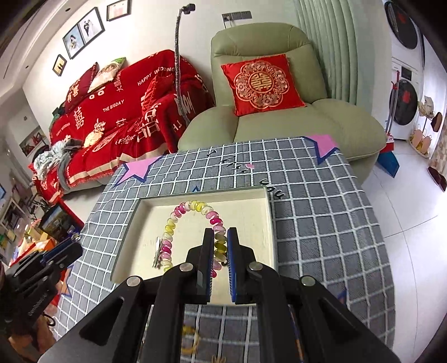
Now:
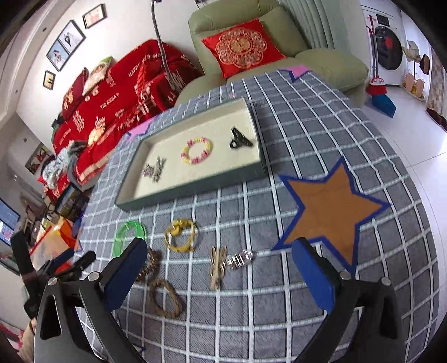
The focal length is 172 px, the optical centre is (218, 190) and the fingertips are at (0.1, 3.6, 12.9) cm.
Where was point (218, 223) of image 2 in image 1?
[221, 339]
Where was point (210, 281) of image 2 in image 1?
out of view
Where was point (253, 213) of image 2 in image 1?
[254, 337]
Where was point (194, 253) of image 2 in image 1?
[197, 355]
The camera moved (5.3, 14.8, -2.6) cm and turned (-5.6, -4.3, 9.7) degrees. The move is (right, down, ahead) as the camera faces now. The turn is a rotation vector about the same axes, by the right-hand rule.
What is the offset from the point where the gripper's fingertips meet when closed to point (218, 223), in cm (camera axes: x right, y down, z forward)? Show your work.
Match in image 1: (221, 339)
Lens distortion: too large to triangulate
Depth: about 22.5 cm
Right of the camera = (x - centre x) * depth / focal length = (218 - 218) * 22.5 / 172 = 0.0 cm
Down from the camera = (y - centre y) * depth / focal length = (223 - 190) * 22.5 / 172 = 4.3 cm
Offset = (right, down, depth) - fingertips = (0.0, 4.3, 22.5) - (0.1, 3.6, 12.9) = (-0.1, 0.7, 9.6) cm
Between the fingers? no
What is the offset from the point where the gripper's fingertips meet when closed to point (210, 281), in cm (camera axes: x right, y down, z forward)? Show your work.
Match in image 1: out of view, so can't triangulate
Depth: about 18.5 cm
Right of the camera: about -1.0 cm
Down from the camera: about 10.8 cm
Offset = (right, down, depth) - fingertips = (-1.0, 10.8, 18.5) - (0.1, 3.6, 12.9) = (-1.1, 7.2, 5.6) cm
Between the fingers? no
